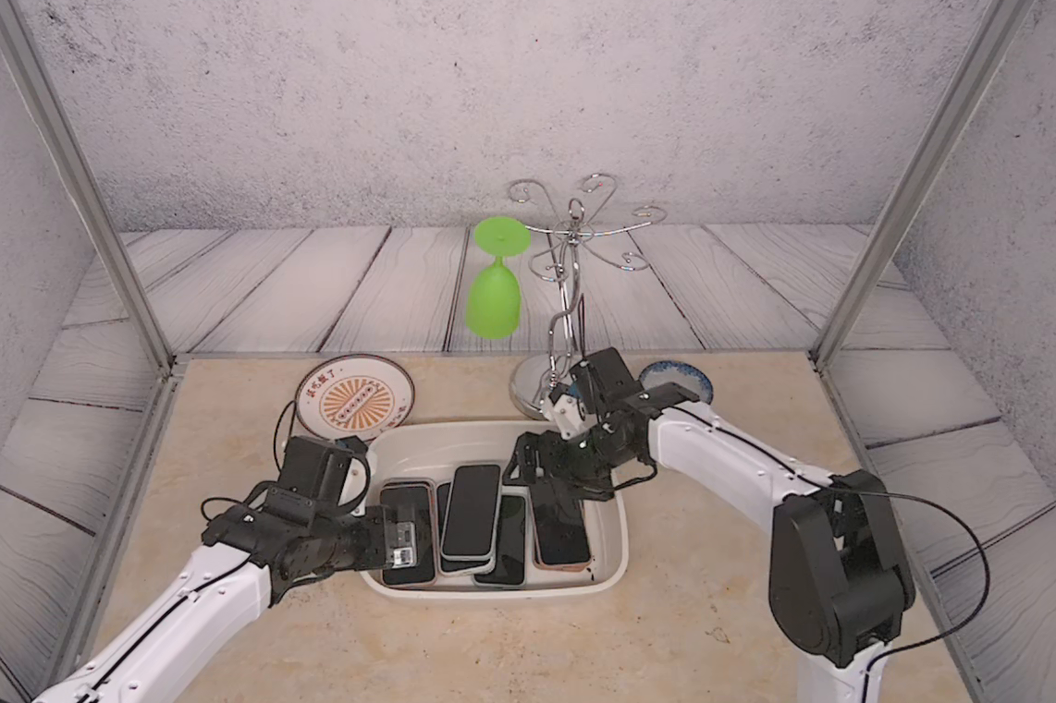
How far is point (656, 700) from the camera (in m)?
0.856
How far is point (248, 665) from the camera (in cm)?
88.9
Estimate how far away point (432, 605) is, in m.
0.930
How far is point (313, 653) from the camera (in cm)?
89.9
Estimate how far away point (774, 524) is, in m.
0.546
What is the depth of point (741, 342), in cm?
126.3
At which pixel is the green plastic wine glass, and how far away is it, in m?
(493, 310), 0.997 m
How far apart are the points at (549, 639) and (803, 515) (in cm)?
45.9
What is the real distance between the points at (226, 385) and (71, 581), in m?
0.392
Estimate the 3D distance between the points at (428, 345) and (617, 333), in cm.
33.8
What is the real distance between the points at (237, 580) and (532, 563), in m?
0.515
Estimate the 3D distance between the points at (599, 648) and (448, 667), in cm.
19.6
